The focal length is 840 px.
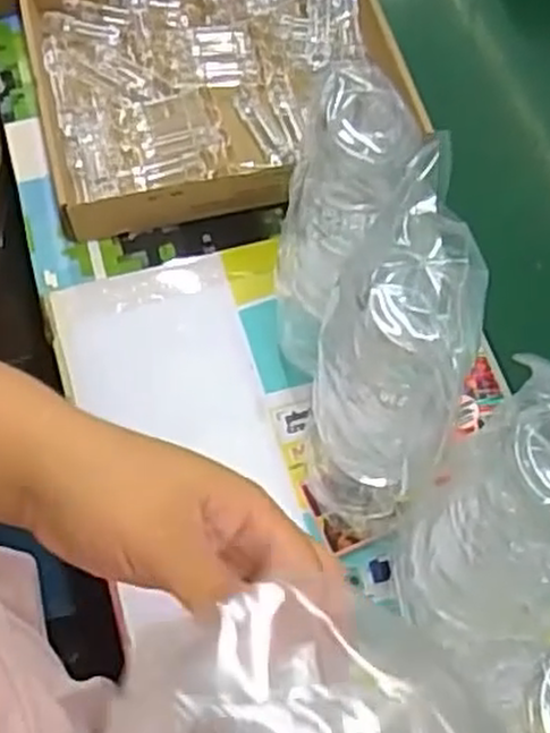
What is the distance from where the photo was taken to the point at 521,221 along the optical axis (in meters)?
1.043

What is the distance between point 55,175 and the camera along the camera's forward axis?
748 millimetres

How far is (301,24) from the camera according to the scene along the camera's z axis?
79.1cm

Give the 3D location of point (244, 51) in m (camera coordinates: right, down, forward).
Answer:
(-0.029, -0.297, 0.782)

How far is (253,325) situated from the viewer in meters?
0.696

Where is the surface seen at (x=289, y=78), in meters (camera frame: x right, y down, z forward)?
(0.014, -0.272, 0.785)

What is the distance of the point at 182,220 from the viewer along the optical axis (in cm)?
71.8

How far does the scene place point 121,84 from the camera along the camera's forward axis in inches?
30.11

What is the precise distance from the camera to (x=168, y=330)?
0.705 meters

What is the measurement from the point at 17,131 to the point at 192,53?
0.177m

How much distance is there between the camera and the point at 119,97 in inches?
29.79

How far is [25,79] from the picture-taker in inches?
30.20

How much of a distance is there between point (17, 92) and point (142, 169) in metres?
0.152

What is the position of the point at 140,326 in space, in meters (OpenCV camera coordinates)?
(-0.113, -0.035, 0.704)
